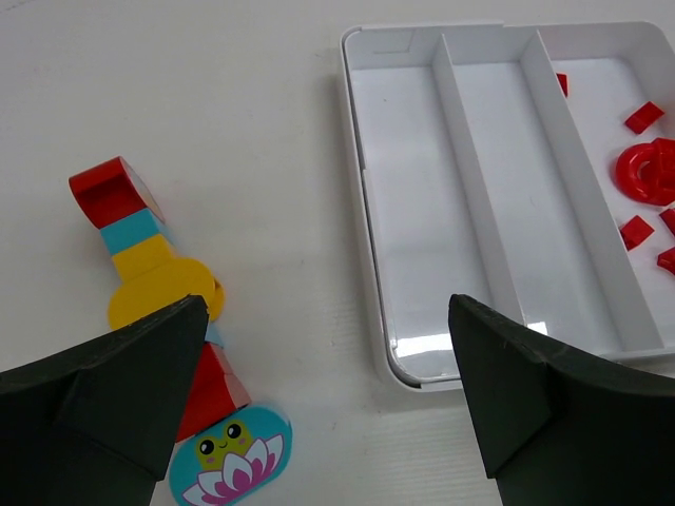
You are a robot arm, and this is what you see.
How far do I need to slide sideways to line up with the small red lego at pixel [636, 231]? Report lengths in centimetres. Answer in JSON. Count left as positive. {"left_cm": -21.2}
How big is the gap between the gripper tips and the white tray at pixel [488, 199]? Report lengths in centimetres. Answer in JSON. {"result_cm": 17.6}
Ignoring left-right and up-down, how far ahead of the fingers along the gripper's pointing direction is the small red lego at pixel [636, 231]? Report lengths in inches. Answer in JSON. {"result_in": 4.4}
